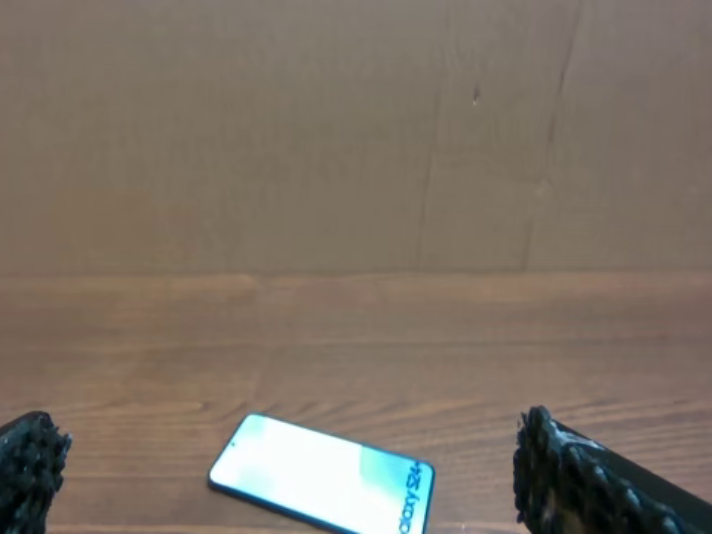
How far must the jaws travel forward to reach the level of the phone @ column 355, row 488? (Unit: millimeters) 171
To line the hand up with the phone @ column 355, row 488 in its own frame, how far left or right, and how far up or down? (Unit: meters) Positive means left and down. (-0.044, 0.224)
